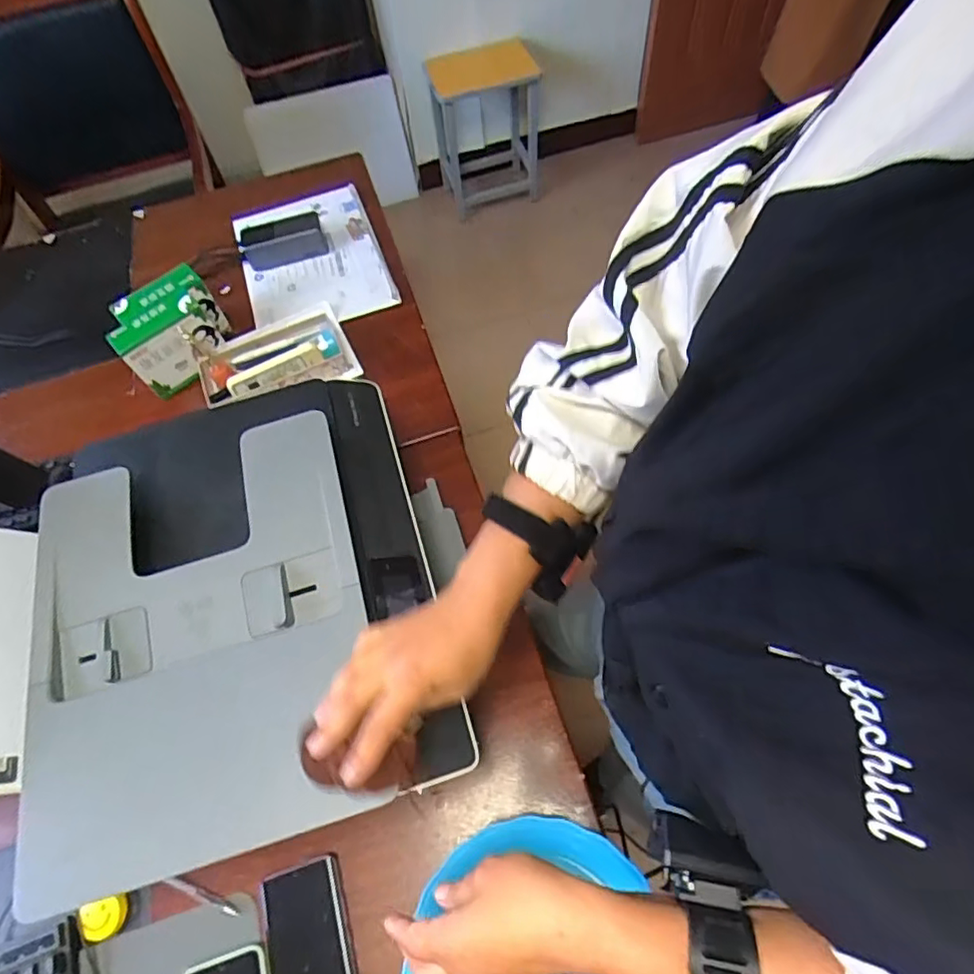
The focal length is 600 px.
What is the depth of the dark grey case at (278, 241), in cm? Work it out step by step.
Opposite edges: (239, 254), (324, 232)
Physical size ≈ 14.6 cm
Size in the image = sqrt((324 - 239)^2 + (254 - 232)^2) = 88 px
Distance from the camera = focal length * physical size / size in the image = 600 * 14.6 / 88 = 99.5 cm
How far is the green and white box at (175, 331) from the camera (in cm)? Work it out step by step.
Opposite edges: (120, 359), (215, 299)
Physical size ≈ 16.6 cm
Size in the image = sqrt((215 - 120)^2 + (359 - 299)^2) = 112 px
Distance from the camera = focal length * physical size / size in the image = 600 * 16.6 / 112 = 88.9 cm
